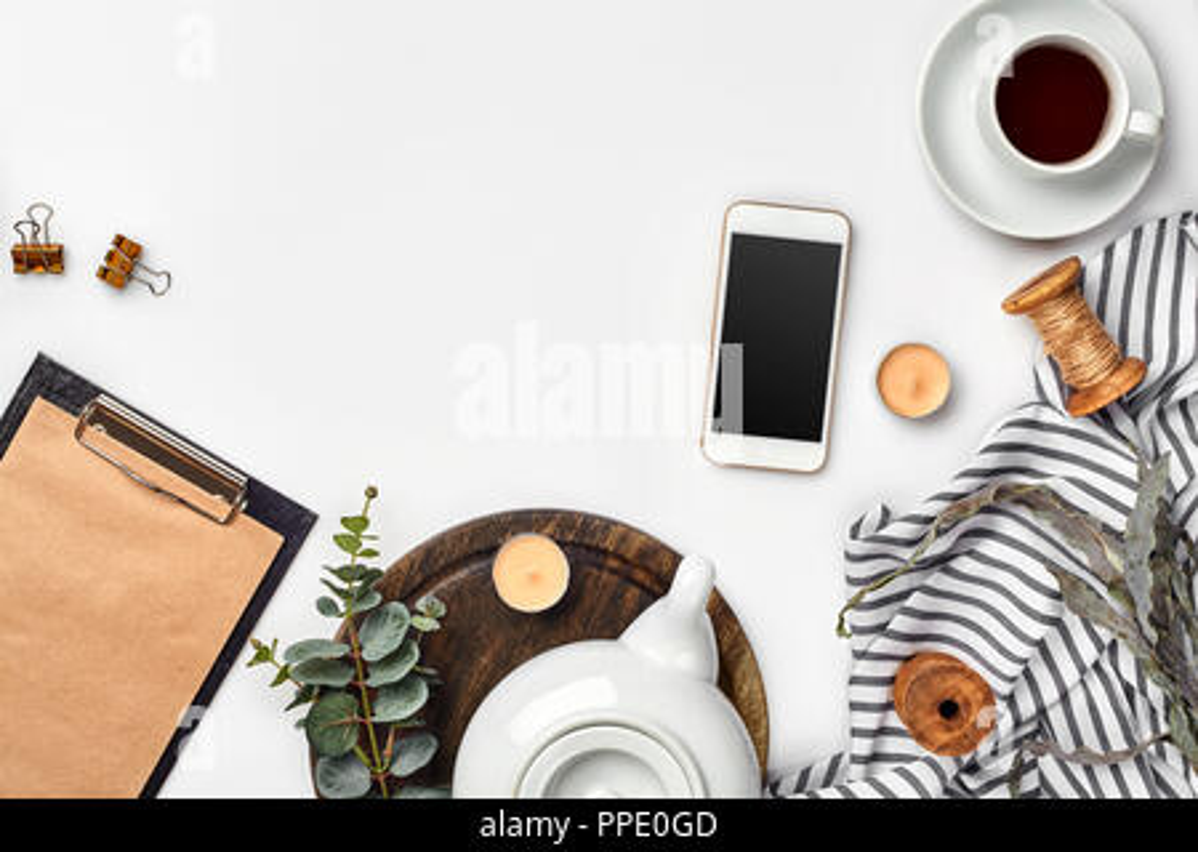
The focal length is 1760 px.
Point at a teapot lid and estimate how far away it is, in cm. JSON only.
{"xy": [610, 768], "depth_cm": 86.2}
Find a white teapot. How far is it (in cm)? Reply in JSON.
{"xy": [616, 714], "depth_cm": 84.6}
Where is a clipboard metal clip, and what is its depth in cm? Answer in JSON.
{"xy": [161, 459], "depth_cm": 95.3}
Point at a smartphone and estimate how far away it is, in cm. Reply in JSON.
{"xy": [776, 336], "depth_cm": 96.5}
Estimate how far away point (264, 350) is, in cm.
96.4
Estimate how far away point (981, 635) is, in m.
0.96
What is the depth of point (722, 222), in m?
0.97
